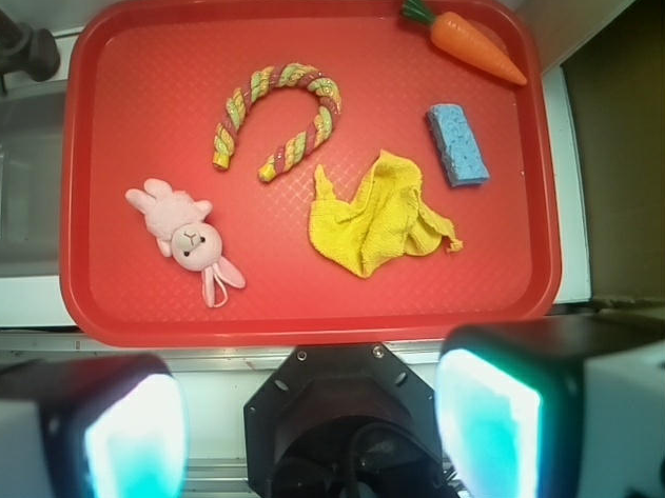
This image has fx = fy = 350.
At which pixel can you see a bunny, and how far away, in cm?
(x=184, y=237), 24.4 cm
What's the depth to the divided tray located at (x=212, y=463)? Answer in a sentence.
I don't see a divided tray.
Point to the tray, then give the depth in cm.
(x=90, y=154), 27.5 cm
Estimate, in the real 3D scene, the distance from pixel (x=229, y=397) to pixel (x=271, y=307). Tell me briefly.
Around 8.1 cm.
